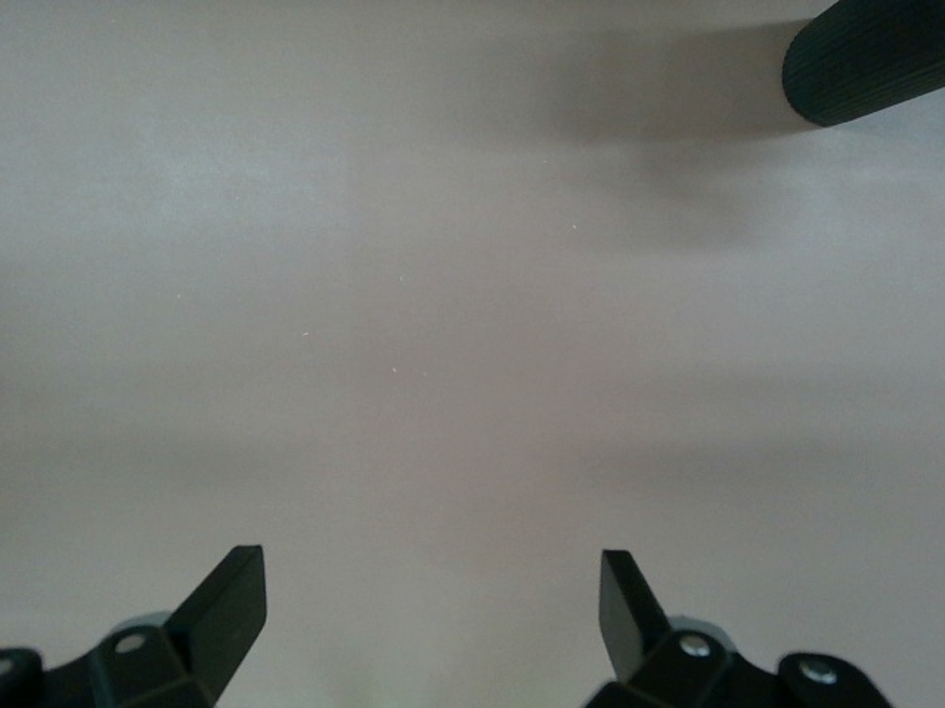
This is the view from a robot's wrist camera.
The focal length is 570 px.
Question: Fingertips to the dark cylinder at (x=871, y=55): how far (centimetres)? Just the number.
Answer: 44.6

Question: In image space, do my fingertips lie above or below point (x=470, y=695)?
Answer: above

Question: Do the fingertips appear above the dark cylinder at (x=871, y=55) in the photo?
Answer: no

